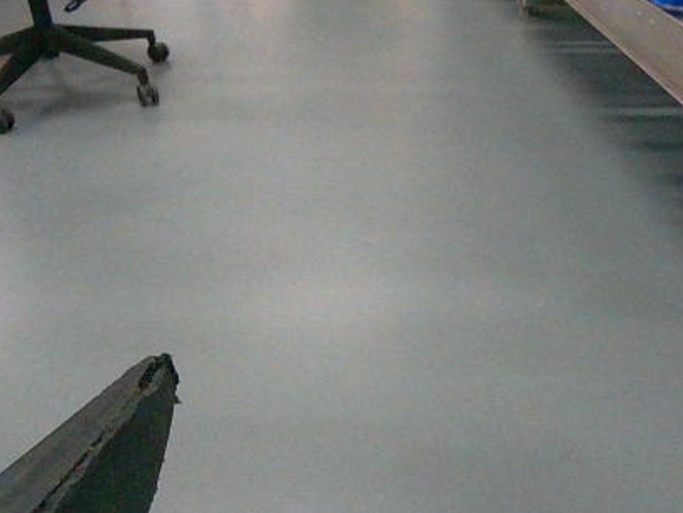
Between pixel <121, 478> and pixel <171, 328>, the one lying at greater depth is pixel <171, 328>.
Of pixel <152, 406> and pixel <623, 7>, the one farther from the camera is pixel <623, 7>.
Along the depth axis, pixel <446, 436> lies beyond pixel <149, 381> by 72.8 centimetres.
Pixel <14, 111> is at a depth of 177.1 centimetres.
